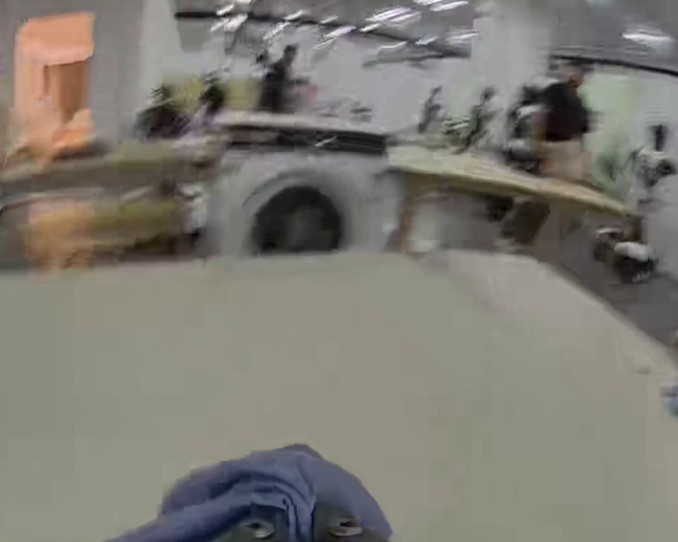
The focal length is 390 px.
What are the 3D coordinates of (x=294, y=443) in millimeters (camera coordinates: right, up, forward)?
(-47, -193, 407)

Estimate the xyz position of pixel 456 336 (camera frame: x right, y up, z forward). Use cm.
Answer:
(21.3, -11.3, 67.9)

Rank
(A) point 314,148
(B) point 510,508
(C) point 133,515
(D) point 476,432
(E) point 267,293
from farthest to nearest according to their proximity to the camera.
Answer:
(A) point 314,148, (E) point 267,293, (D) point 476,432, (B) point 510,508, (C) point 133,515

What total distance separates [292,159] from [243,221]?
256 mm

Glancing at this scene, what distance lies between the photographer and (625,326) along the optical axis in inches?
33.00

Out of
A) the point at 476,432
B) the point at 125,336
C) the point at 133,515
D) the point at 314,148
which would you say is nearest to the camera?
the point at 133,515

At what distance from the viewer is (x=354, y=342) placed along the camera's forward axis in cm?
62.9

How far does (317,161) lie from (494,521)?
1.145 metres

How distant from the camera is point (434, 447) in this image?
427 mm

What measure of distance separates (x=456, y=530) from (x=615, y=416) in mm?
379

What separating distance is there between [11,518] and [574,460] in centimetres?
65.5

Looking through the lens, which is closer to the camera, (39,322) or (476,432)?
(476,432)

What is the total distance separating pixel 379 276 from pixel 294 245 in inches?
21.86

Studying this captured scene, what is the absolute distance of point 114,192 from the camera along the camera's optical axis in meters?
1.154

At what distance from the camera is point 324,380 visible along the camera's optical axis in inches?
20.60

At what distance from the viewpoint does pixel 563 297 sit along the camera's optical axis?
94.6 centimetres

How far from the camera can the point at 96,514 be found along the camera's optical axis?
0.272 meters

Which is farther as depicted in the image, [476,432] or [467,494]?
[476,432]

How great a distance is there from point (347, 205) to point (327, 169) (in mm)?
152

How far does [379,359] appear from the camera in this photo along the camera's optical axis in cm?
58.7

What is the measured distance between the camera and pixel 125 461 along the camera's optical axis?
340 mm

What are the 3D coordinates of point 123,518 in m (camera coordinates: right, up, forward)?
(-0.199, -0.227, 0.277)

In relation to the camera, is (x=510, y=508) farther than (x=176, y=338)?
No
